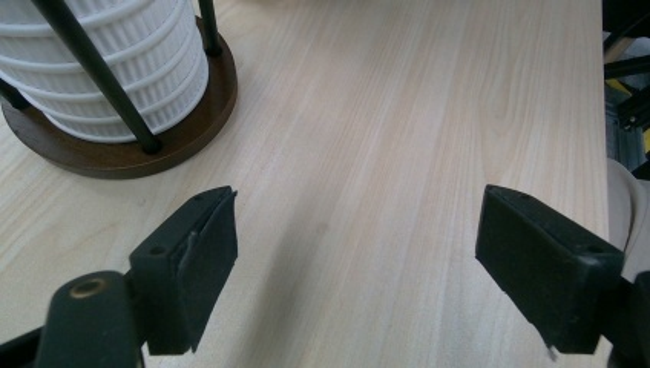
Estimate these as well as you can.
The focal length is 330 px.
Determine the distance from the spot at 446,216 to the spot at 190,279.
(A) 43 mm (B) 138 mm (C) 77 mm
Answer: B
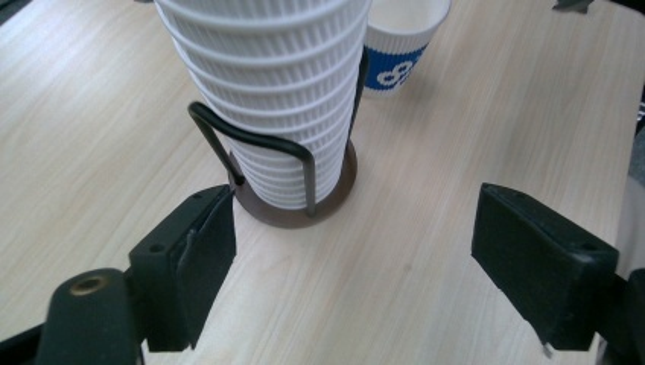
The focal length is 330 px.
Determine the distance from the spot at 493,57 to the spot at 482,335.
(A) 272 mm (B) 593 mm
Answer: A
